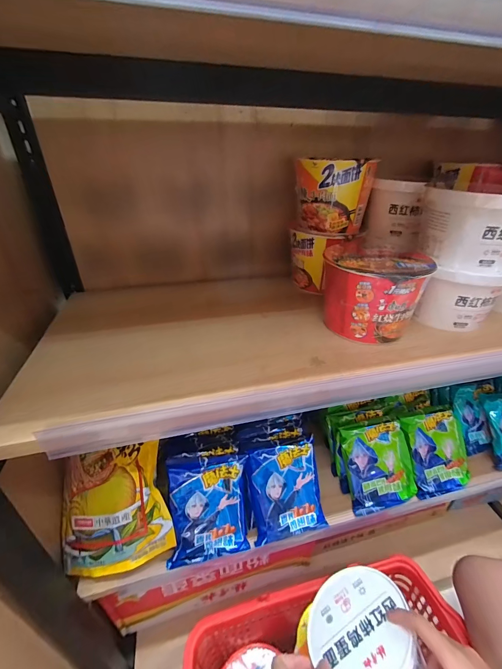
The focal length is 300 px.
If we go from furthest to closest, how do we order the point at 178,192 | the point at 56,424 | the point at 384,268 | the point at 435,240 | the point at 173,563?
1. the point at 178,192
2. the point at 173,563
3. the point at 435,240
4. the point at 384,268
5. the point at 56,424

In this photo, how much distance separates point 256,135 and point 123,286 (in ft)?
1.19

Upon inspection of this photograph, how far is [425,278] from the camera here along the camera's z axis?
0.36 meters

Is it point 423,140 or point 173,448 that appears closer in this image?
point 173,448

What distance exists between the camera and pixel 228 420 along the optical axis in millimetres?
337

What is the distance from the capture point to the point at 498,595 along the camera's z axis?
51.8 cm

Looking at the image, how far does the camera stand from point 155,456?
19.94 inches

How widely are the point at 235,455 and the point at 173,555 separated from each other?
0.561ft

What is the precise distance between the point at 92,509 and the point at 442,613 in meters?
0.65

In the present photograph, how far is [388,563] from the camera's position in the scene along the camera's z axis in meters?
0.63

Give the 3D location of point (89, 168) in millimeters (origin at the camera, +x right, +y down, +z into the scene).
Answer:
(-258, -270, 482)

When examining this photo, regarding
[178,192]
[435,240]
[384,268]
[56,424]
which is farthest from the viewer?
[178,192]

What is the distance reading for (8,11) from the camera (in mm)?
245

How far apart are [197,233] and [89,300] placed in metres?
0.23

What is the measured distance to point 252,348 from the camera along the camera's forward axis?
1.340ft

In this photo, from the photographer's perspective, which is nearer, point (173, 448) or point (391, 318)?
point (391, 318)

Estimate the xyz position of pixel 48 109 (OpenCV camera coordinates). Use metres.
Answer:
(-0.288, -0.324, 0.427)

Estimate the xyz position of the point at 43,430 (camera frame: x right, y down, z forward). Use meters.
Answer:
(-0.189, 0.087, 0.285)

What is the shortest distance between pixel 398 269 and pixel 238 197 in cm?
32.7

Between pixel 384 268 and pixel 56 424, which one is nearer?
pixel 56 424

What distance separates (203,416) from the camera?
0.33m

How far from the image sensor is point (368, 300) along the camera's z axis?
37.4 cm
